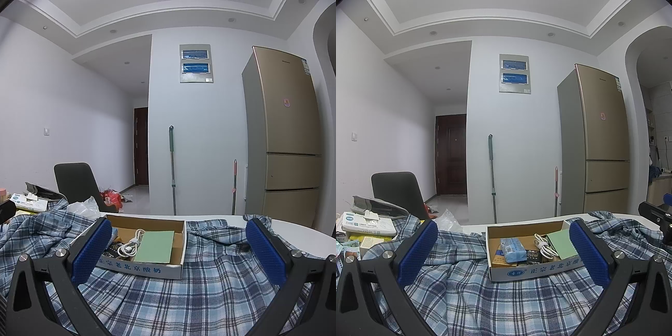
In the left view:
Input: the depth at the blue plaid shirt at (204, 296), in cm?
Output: Depth: 18.7 centimetres.
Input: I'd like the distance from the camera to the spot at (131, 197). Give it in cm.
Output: Approximately 329.6 centimetres.
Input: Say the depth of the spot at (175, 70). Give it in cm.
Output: I'd say 139.5 centimetres.
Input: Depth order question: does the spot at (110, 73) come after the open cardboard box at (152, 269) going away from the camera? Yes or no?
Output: yes
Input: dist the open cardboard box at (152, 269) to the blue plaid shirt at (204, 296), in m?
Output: About 0.102 metres.
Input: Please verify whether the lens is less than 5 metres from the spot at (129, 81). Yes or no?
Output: yes
